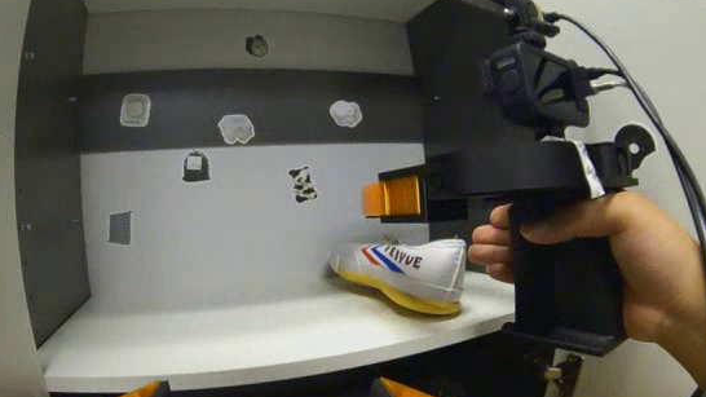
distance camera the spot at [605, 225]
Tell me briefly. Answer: Somewhere near 19.7 cm.
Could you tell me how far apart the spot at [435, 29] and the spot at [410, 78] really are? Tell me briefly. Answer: I'd say 9.5 cm.
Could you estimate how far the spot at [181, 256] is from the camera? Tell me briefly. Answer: 47.8 cm, roughly.
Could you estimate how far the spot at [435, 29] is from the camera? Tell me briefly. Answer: About 54.3 cm from the camera.
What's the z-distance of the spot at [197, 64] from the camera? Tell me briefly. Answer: About 48.7 cm from the camera.
